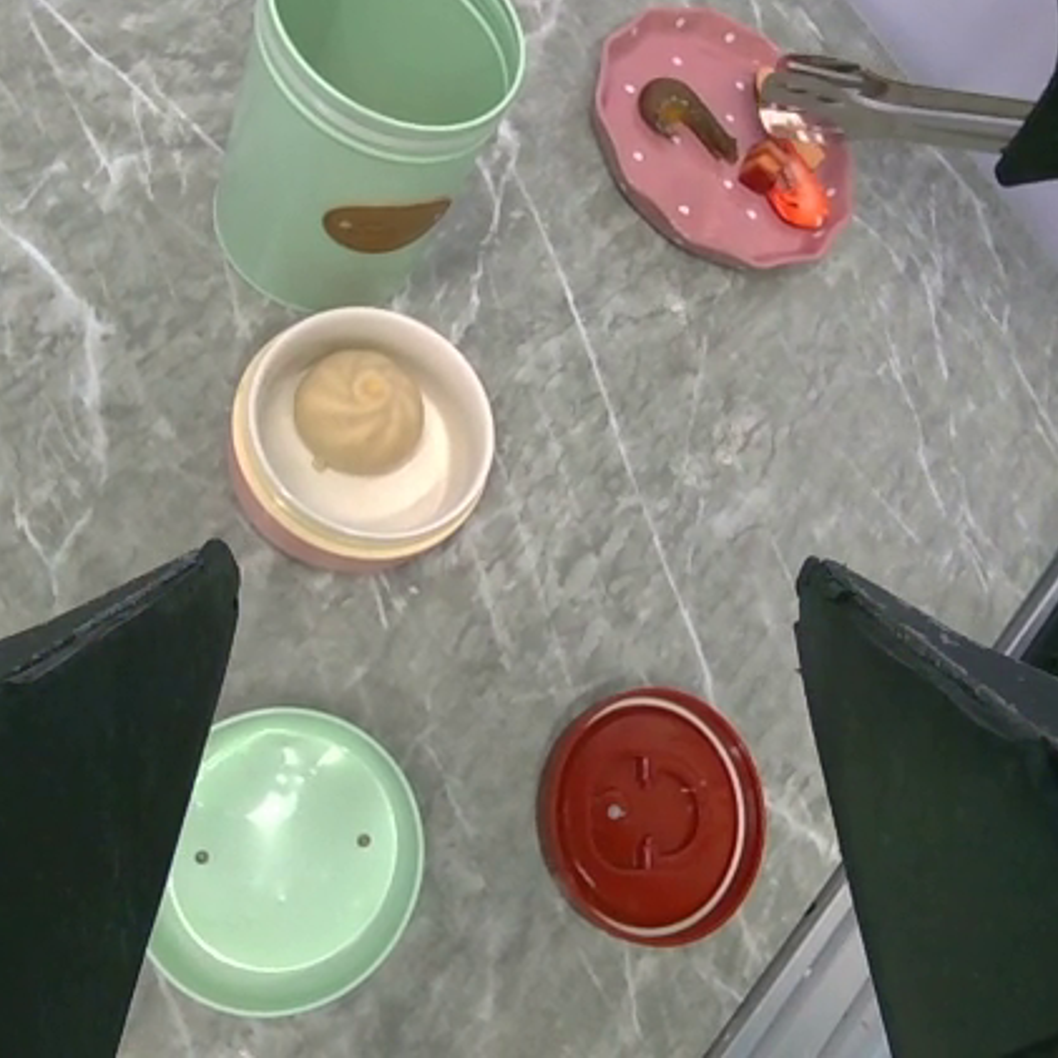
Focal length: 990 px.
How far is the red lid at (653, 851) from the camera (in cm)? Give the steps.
Real size ~ 11.6 cm
Opposite edges: (653, 689), (653, 943)
Apparent size = 943 - 689 = 254 px
Depth = focal length * real size / apparent size = 990 * 11.6 / 254 = 45.2 cm
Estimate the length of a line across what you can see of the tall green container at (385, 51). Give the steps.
Real size ~ 10.2 cm
Opposite edges: (241, 87), (490, 140)
Apparent size = sqrt((490 - 241)**2 + (140 - 87)**2) = 255 px
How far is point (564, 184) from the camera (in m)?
0.59
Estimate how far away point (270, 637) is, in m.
0.43
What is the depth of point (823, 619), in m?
0.14
